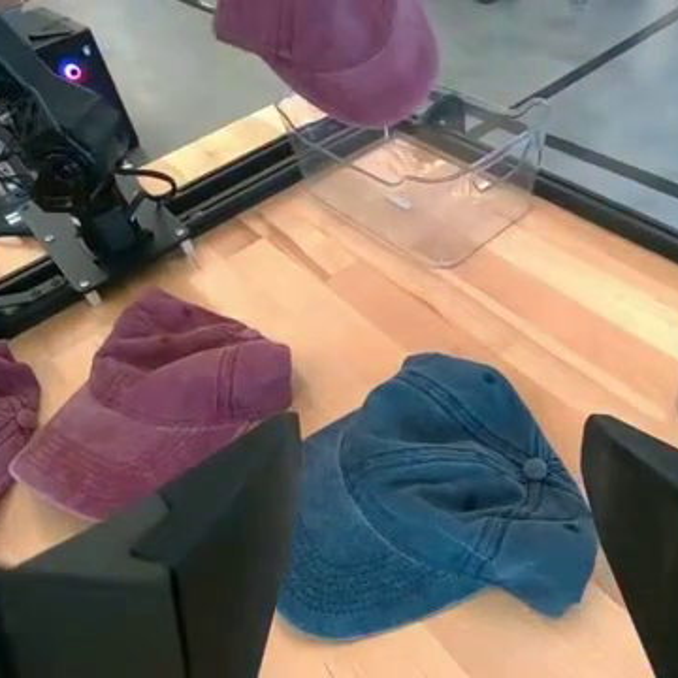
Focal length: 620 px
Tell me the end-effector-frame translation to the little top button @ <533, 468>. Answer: 84 mm right, 174 mm down, 267 mm forward
